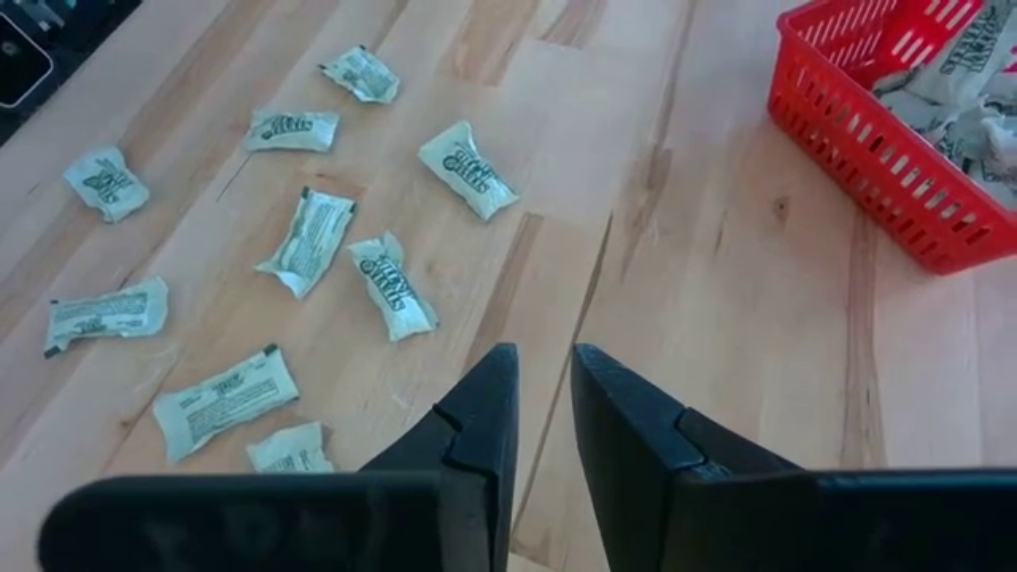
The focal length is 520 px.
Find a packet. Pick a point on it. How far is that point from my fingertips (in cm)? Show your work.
Where the fingertips would meet: at (555, 371), depth: about 10.9 cm
Packet: at (410, 318), depth: about 24.1 cm
Forward = object depth - fingertip depth = 24.1 - 10.9 = 13.2 cm
Right of the fingertips: about -5.4 cm
Down from the fingertips: about -0.2 cm
Total distance = sqrt(forward^2 + right^2 + down^2) = sqrt(13.2^2 + (-5.4)^2 + (-0.2)^2) = 14.3 cm
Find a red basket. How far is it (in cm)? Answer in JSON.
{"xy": [852, 40], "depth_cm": 28.5}
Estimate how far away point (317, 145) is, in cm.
29.3
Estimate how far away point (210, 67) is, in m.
0.332
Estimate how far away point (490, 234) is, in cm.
26.8
